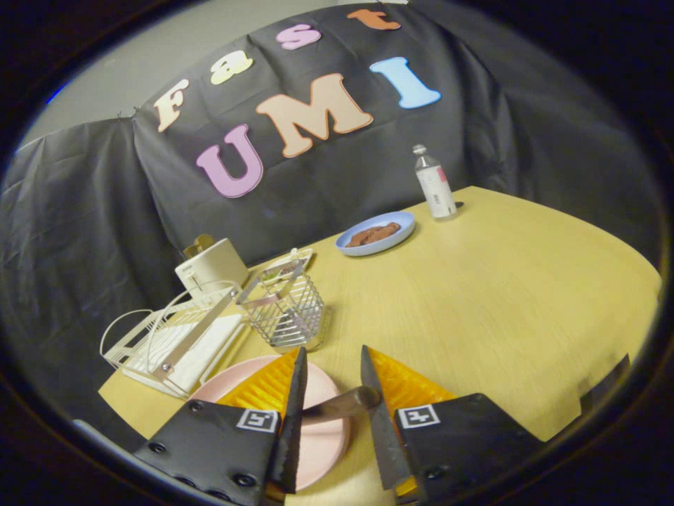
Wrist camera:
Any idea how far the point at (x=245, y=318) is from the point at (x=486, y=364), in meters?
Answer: 0.414 m
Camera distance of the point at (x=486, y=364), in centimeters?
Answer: 13.5 cm
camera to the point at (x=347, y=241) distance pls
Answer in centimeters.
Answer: 58.0 cm
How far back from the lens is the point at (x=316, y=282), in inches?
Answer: 17.3 in
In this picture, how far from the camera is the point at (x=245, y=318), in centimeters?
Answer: 41.3 cm
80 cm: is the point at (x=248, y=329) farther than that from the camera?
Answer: no
